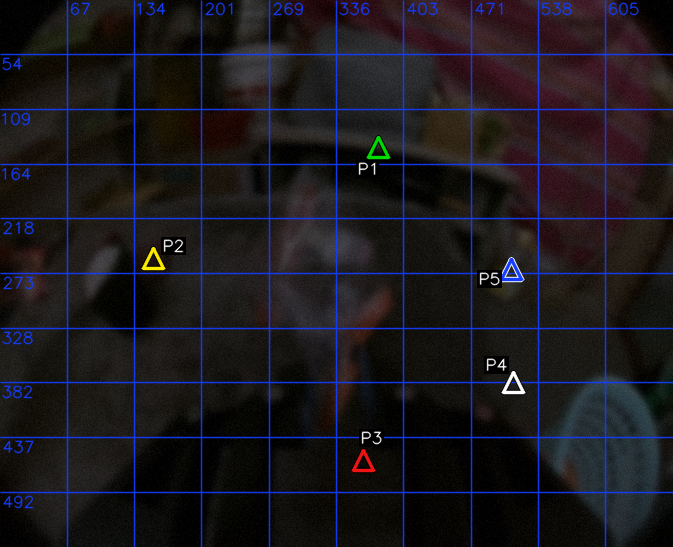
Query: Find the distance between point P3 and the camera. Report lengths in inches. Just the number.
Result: 5.2
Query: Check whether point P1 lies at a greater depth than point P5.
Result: No
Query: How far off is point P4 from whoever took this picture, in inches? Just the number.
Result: 6.7
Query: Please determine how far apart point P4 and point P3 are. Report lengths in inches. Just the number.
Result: 5.5
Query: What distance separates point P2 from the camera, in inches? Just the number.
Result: 10.6
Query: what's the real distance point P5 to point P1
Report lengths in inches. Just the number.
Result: 28.1
